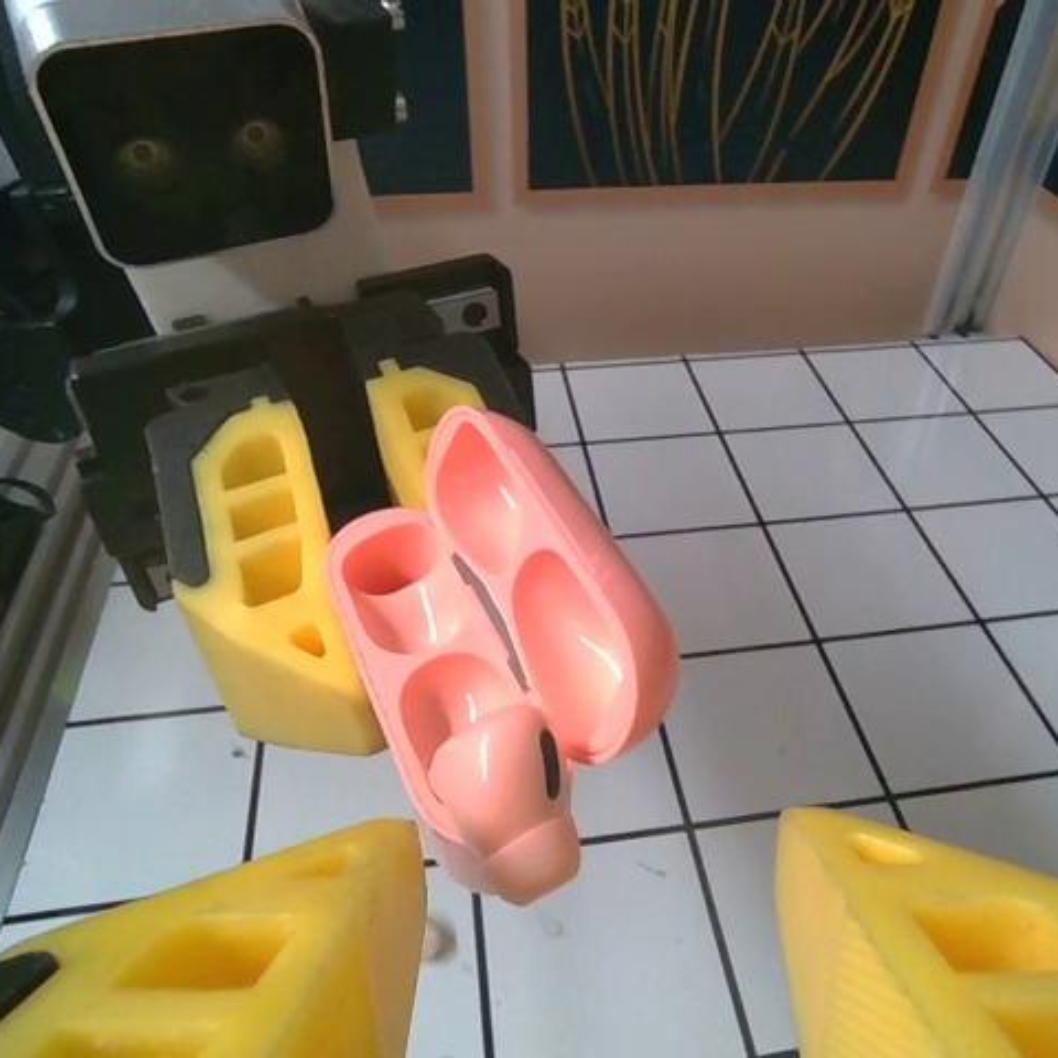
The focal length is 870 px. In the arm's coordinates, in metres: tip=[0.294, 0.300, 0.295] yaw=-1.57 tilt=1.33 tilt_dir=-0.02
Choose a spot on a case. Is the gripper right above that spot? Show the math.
Case: at (578, 596)
Spot straight below the gripper: (592, 888)
Gap right in the picture ≈ -0.002 m
Gap up in the picture ≈ 0.033 m
Picture right, in the arm's axes = (cos(yaw), sin(yaw)) = (cos(-1.57), sin(-1.57)) = (0.001, -1.000)
Picture up, in the arm's axes = (-sin(yaw), cos(yaw)) = (1.000, 0.001)
Move = gap right * picture right + gap up * picture up = -0.002 * (0.001, -1.000) + 0.033 * (1.000, 0.001) = (0.033, 0.002) m
Target = tip + move = (0.294, 0.300) + (0.033, 0.002) = (0.327, 0.302) m
Distance to move = sqrt(0.033^2 + 0.002^2) = 0.033 m
Lined up (within 0.02 m)? 0.033 >= 0.02, so no
